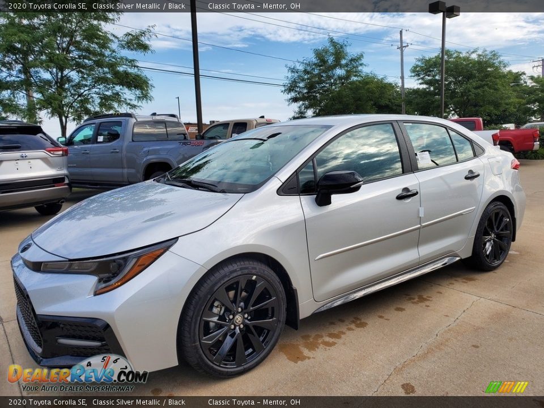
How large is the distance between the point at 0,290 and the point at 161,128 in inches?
225

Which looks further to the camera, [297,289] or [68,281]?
[297,289]

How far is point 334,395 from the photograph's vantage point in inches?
92.4

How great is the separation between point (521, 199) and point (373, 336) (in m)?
2.54

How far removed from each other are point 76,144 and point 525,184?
1106 centimetres

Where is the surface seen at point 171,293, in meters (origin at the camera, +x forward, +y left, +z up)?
(2.18, 0.53, -0.47)

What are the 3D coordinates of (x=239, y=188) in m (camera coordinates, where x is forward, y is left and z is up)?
(2.79, 0.22, 0.11)

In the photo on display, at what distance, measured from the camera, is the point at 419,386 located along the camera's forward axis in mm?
2393

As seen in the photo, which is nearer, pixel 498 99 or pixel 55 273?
pixel 55 273

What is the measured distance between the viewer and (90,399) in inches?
95.0

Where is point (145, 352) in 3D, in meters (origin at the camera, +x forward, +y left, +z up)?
(2.18, 0.67, -0.79)

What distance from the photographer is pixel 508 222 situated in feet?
13.8

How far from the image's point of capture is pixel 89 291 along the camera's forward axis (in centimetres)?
213

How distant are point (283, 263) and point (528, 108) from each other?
38940 mm

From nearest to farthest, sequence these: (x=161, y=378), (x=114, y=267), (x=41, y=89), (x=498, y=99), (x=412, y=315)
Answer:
(x=114, y=267) < (x=161, y=378) < (x=412, y=315) < (x=41, y=89) < (x=498, y=99)

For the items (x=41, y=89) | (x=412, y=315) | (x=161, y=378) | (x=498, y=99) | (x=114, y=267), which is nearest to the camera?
(x=114, y=267)

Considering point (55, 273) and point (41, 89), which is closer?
point (55, 273)

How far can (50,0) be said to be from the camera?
12.2 metres

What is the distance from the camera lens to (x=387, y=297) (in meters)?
3.67

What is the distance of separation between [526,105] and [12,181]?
1494 inches

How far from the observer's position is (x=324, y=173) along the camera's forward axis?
2947 mm

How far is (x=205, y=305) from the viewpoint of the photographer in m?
2.29

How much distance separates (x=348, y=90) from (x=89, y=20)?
14.8m
